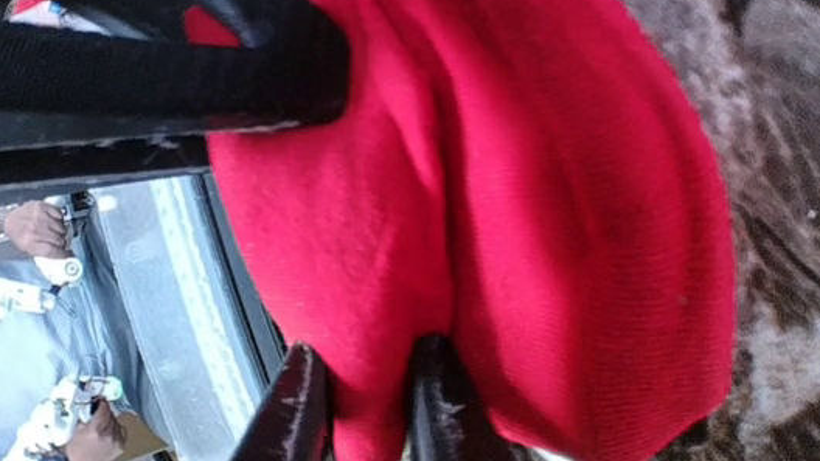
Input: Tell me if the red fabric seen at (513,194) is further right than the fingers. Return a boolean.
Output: True
